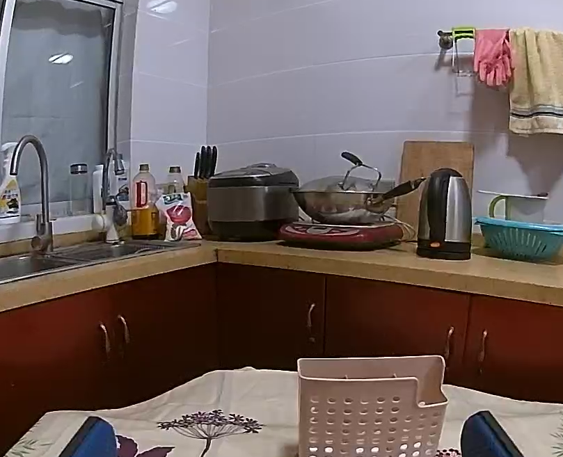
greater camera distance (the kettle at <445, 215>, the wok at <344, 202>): wok
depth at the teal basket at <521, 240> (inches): 40
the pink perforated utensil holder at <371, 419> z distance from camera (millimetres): 449
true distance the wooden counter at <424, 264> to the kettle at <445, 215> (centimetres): 16
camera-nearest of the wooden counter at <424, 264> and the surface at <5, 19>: wooden counter at <424, 264>
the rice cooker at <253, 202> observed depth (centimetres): 134
